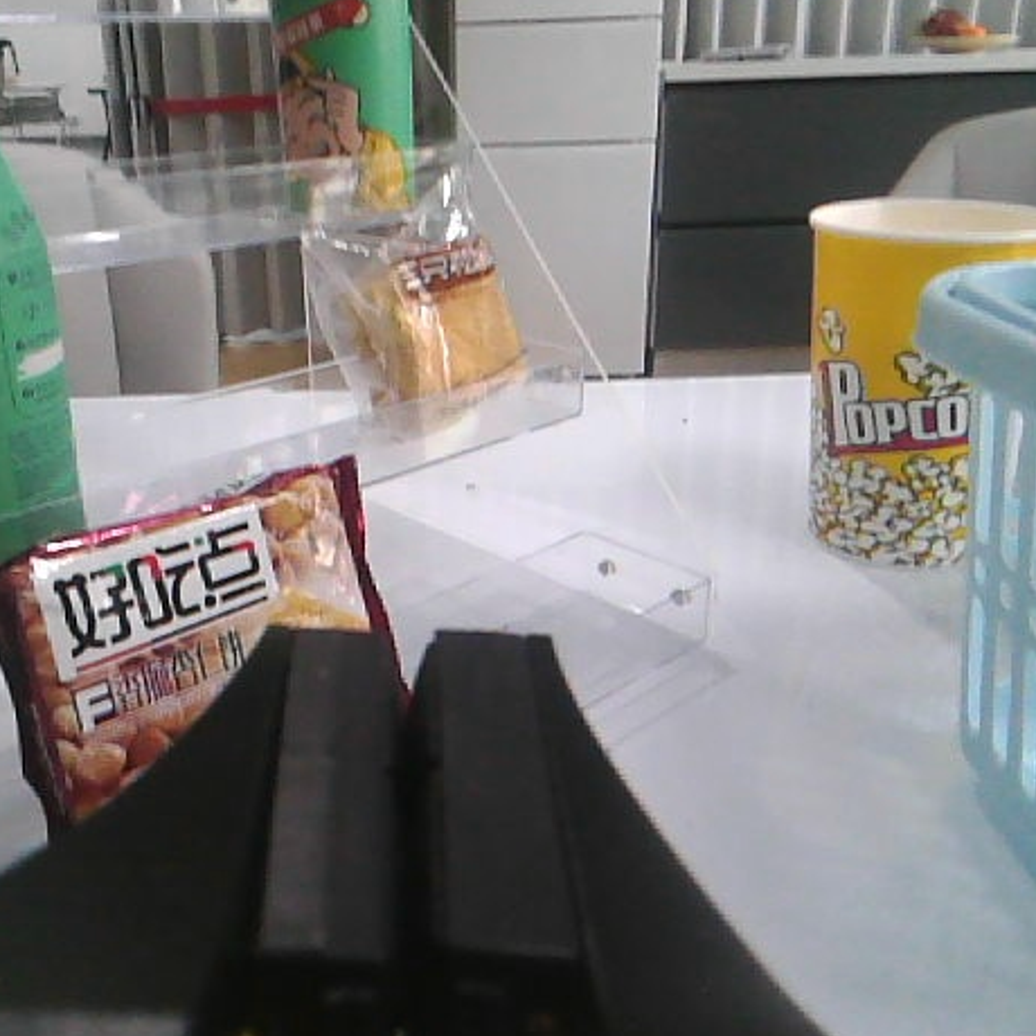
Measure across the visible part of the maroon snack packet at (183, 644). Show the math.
True size ~ 13.4 cm
Opposite edges: (11, 699), (372, 585)
Size in the image = sqrt((372 - 11)**2 + (699 - 585)**2) = 379 px
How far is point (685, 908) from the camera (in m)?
0.076
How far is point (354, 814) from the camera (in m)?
0.084
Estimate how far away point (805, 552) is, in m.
0.612
